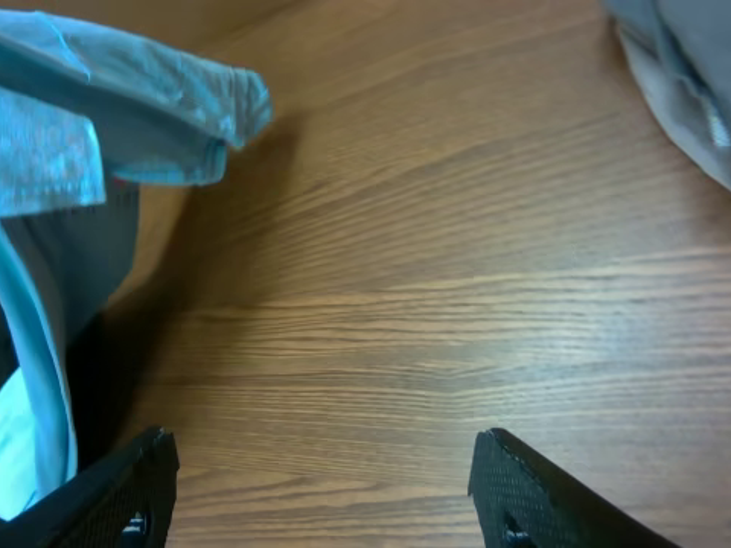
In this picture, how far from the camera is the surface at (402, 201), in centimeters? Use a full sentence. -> In this image, the depth of the surface at (402, 201) is roughly 46.0 centimeters.
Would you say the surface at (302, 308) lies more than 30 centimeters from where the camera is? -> Yes
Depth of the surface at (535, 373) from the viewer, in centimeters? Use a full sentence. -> The distance from the camera to the surface at (535, 373) is 37.7 centimeters.
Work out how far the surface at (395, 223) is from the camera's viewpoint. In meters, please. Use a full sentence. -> The camera is separated from the surface at (395, 223) by 0.458 meters.
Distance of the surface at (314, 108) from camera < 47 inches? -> Yes
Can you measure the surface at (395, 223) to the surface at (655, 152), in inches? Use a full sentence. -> The segment joining the surface at (395, 223) and the surface at (655, 152) has a length of 8.1 inches.
